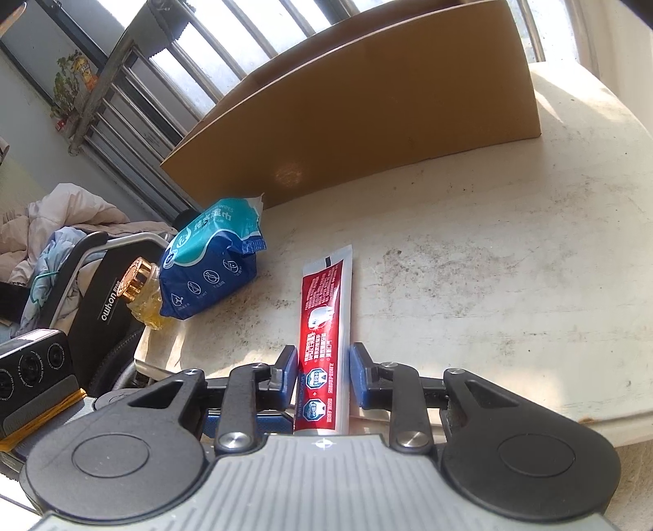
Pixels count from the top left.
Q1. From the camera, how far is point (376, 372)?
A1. 9.6 cm

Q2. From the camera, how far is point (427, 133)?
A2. 19.5 cm

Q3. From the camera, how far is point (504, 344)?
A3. 11.8 cm

